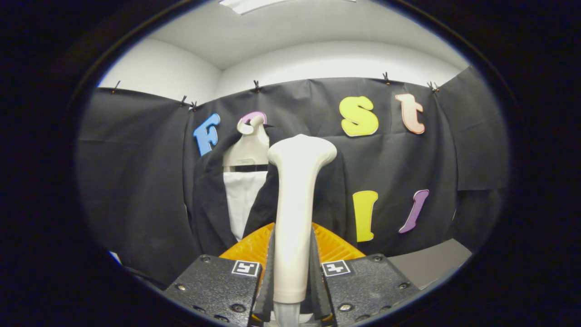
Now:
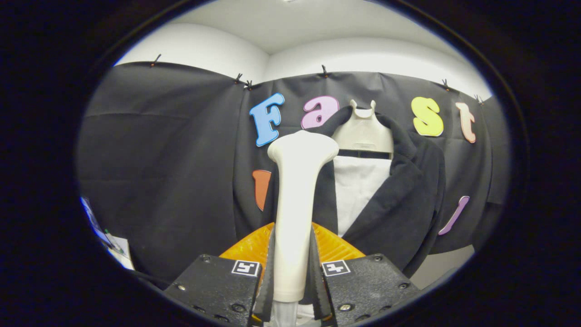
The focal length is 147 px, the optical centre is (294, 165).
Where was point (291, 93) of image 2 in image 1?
[227, 112]
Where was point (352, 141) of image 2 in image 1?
[236, 158]
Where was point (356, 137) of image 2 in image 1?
[243, 154]
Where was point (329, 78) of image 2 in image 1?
[260, 92]
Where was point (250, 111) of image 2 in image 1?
[194, 133]
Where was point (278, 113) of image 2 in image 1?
[215, 133]
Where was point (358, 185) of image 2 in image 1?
[243, 196]
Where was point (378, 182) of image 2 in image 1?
[256, 195]
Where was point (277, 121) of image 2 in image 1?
[214, 141]
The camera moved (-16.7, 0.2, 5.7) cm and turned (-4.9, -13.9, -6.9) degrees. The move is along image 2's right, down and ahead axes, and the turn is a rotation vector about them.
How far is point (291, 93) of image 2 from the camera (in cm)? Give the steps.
In image 1: (227, 112)
Lens distortion: too large to triangulate
Depth by eye ≈ 82.8 cm
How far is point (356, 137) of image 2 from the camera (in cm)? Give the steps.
In image 1: (243, 154)
Lens distortion: too large to triangulate
Depth by eye ≈ 28.3 cm
